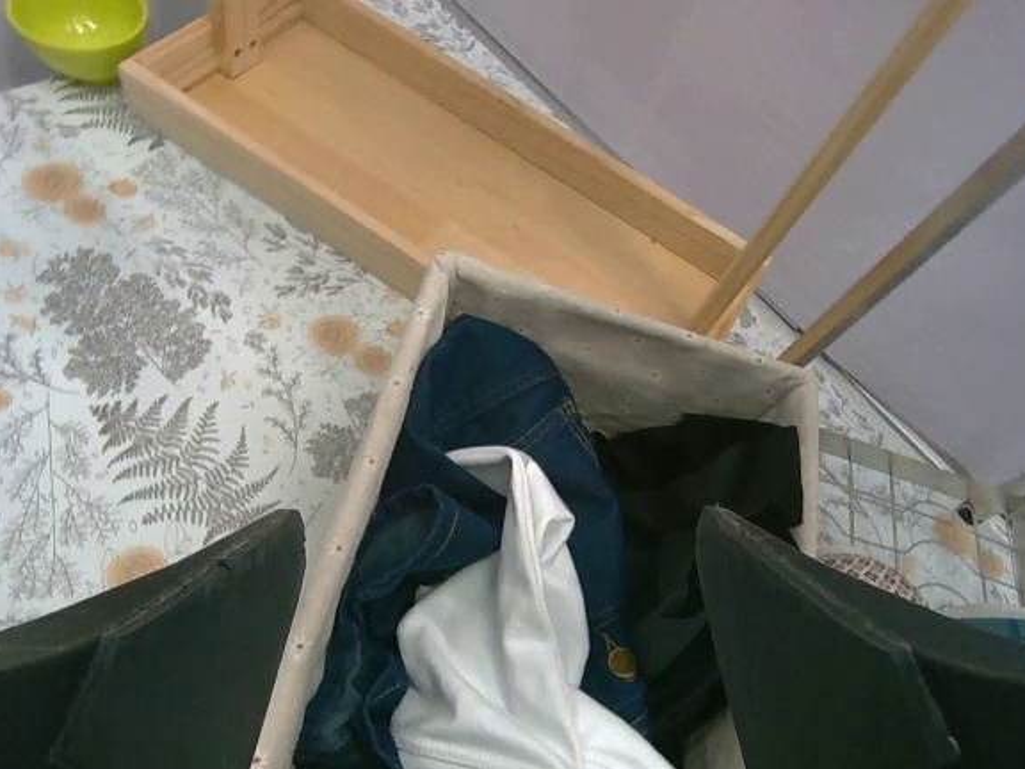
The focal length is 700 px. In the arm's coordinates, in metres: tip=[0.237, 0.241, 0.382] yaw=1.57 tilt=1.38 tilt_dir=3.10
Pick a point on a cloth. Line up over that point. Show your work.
Cloth: pixel (499, 734)
Where the gripper would land: (404, 706)
Offset right in the picture ≈ 0.049 m
Offset up in the picture ≈ -0.017 m
Picture right, in the arm's axes = (cos(yaw), sin(yaw)) = (cos(1.57), sin(1.57)) = (0.001, 1.000)
Picture up, in the arm's axes = (-sin(yaw), cos(yaw)) = (-1.000, 0.001)
Move = offset right × picture right + offset up × picture up = 0.049 × (0.001, 1.000) + (-0.017) × (-1.000, 0.001) = (0.017, 0.049) m
New position = tip + move = (0.237, 0.241) + (0.017, 0.049) = (0.254, 0.290) m
Distance to move = √(0.017² + 0.049²) = 0.052 m
Lined up to begin with (within 0.02 m)? 0.052 ≥ 0.02, so no
